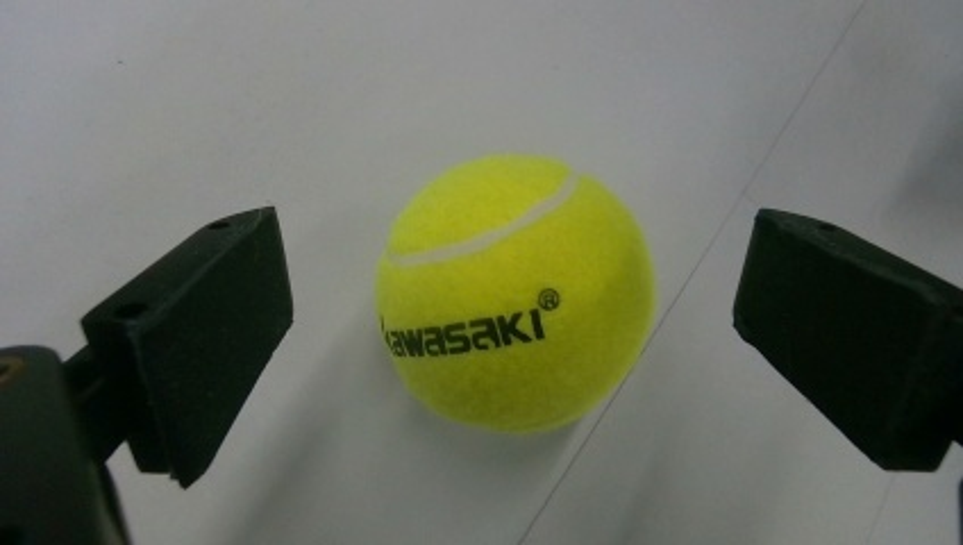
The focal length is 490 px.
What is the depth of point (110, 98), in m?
0.151
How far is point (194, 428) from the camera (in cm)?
6.7
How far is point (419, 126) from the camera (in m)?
0.167
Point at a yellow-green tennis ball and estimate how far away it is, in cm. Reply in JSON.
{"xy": [516, 289], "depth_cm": 9.0}
